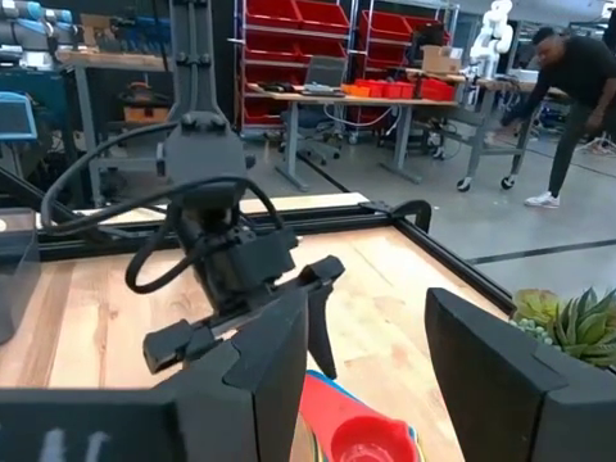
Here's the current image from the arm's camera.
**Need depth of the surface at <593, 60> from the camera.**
2.71m

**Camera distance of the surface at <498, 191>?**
3.49m

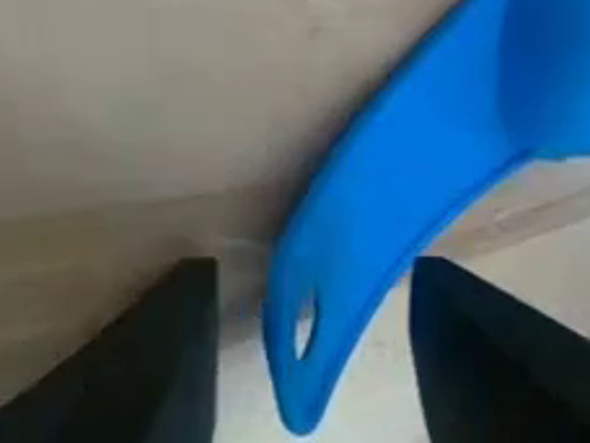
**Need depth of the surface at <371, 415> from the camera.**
0.15m

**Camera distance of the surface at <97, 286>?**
0.09m

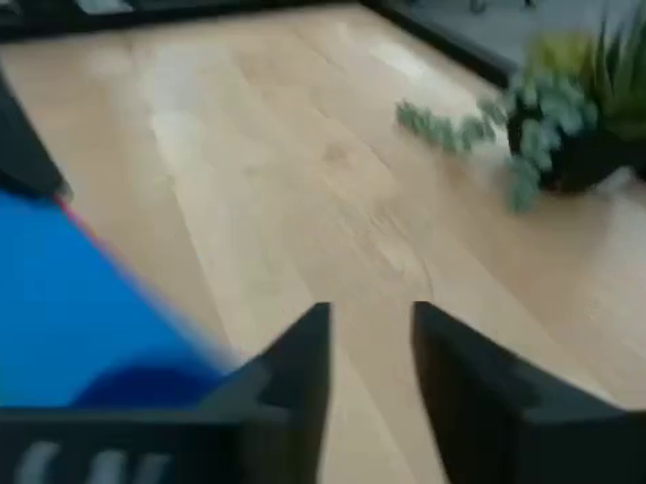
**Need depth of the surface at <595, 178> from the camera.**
0.25m

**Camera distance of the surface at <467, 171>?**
0.30m

